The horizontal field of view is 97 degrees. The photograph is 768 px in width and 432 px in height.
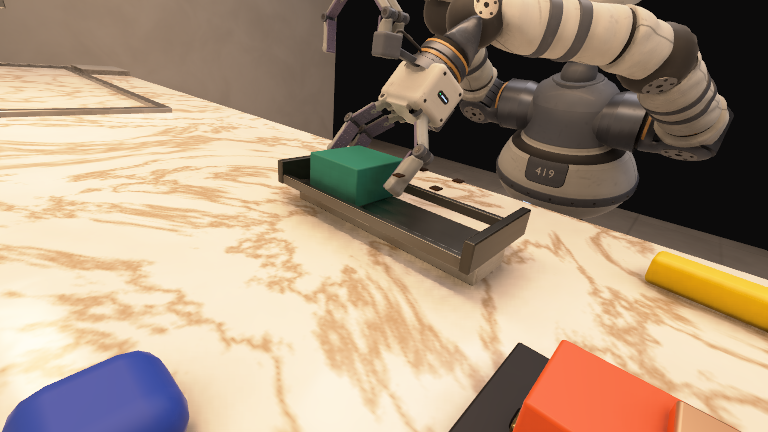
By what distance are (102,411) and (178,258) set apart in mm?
182

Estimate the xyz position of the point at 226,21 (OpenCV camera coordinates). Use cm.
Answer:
(-134.6, -166.2, 293.1)

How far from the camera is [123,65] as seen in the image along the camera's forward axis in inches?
99.51

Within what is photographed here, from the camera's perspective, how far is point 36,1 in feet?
6.951

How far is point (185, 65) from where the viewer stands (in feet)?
9.244

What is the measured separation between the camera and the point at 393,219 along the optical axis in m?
0.359

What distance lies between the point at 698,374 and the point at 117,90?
1526mm

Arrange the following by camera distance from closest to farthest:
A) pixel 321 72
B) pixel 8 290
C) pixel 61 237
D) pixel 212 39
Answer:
1. pixel 8 290
2. pixel 61 237
3. pixel 212 39
4. pixel 321 72

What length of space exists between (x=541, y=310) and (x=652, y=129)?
23.81 inches

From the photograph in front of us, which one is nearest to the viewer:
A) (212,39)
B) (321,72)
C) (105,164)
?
(105,164)

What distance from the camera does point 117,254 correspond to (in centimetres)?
29.9

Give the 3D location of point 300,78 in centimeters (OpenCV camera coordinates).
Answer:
(-88.4, -145.5, 363.1)

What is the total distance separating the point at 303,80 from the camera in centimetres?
366.5

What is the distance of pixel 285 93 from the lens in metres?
3.562

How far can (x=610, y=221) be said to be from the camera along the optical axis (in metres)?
3.060

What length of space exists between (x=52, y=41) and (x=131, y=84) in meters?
1.519

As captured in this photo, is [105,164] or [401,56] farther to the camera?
[105,164]

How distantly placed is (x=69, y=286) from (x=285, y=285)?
0.156 meters

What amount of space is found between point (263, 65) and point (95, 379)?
363.8 centimetres

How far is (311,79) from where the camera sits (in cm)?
373.3

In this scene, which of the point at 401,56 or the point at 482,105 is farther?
the point at 482,105

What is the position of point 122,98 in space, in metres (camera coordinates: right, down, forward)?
(-0.806, -0.362, 1.058)

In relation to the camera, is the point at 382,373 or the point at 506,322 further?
the point at 506,322
